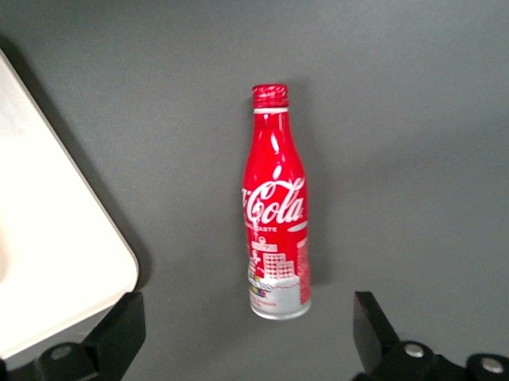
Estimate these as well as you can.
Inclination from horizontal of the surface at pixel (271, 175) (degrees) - 16 degrees
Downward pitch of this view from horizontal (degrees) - 76 degrees
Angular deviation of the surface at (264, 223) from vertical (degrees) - 72 degrees
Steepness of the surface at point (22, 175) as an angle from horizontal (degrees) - 0 degrees
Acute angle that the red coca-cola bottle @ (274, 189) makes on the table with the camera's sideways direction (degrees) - 87 degrees
